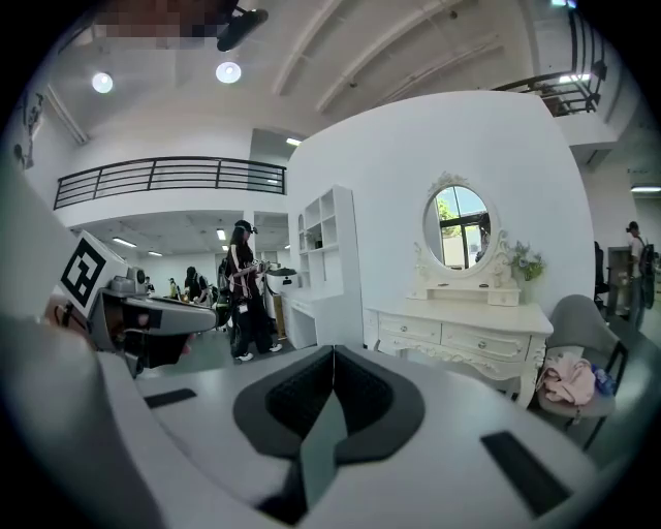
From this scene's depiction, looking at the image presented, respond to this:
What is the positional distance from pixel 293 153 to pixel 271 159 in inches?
40.77

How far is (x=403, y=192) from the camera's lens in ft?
3.915

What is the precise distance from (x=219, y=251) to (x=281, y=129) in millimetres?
4429

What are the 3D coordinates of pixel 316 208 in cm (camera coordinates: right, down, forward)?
(-19.7, -79.1, 200.6)

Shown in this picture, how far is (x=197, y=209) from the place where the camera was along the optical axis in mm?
2494

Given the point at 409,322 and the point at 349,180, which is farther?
the point at 349,180

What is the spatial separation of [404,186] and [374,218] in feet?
1.380

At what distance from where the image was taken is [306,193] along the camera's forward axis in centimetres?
261.2

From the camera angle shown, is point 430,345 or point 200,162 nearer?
point 430,345

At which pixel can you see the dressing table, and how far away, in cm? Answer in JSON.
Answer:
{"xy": [461, 331], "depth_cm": 58.2}

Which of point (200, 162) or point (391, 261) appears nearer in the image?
point (391, 261)

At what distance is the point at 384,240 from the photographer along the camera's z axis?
1.408 m

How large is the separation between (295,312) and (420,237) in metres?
1.640

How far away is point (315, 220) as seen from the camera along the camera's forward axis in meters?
2.086

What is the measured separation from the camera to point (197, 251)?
448.0cm

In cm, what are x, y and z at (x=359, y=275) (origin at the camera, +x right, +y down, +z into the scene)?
(32.4, 9.1, 174.8)

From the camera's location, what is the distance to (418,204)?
3.584ft

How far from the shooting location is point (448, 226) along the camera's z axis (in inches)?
37.04
